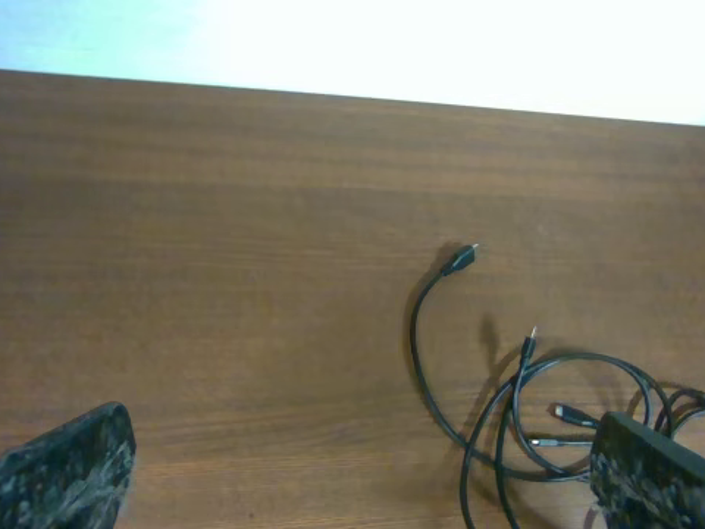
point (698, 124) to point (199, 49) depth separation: 15.0cm
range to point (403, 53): 57.3cm
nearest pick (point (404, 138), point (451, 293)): point (451, 293)
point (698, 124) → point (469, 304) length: 52.6cm
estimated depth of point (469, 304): 49.8cm
